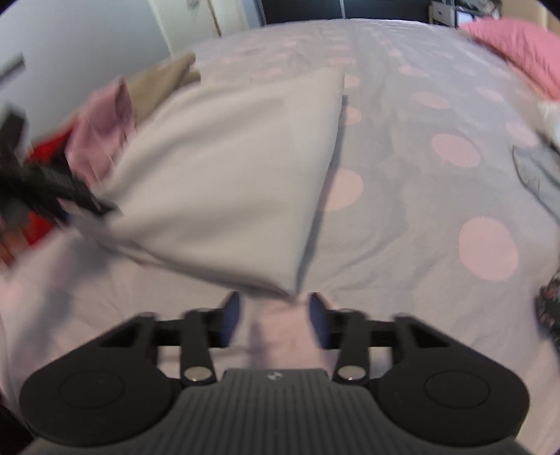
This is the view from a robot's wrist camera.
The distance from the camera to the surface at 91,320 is 20.3cm.
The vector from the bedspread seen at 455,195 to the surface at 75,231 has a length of 46.7cm.
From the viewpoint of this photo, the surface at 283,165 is 22.2cm away.
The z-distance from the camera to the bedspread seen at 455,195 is 19.7cm.
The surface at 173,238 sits 21.1cm from the camera.
